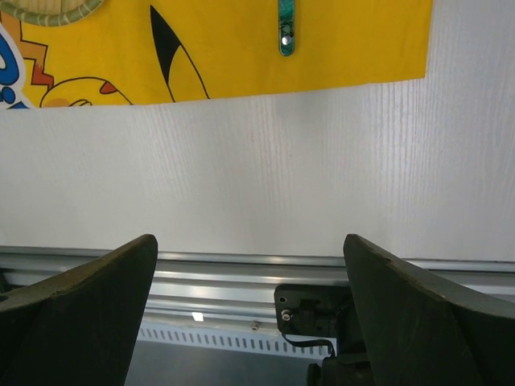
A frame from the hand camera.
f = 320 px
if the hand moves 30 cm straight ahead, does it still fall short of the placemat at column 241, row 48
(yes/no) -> no
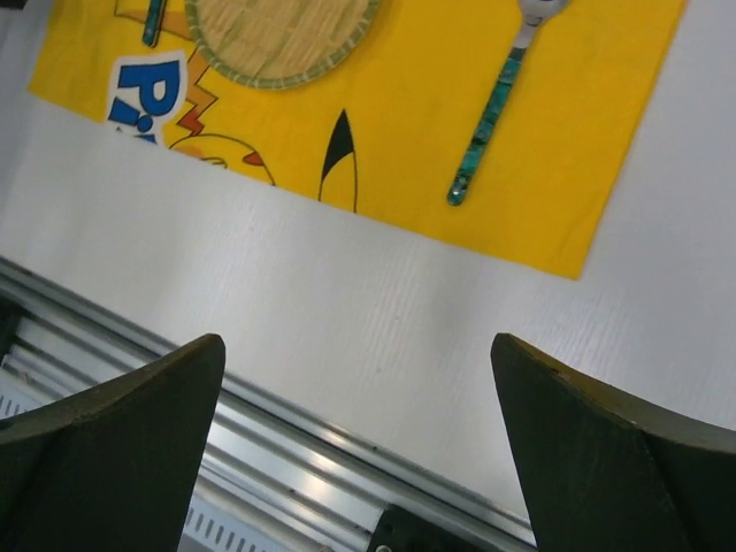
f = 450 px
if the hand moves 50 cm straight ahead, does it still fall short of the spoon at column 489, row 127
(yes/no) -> no
